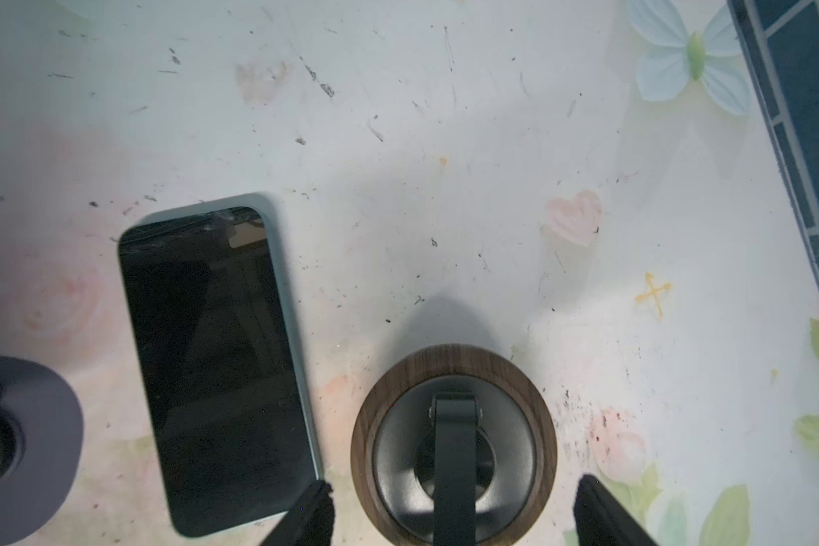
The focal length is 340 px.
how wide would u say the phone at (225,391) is 71 millimetres
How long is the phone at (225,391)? 147 millimetres
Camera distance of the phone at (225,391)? 171 millimetres
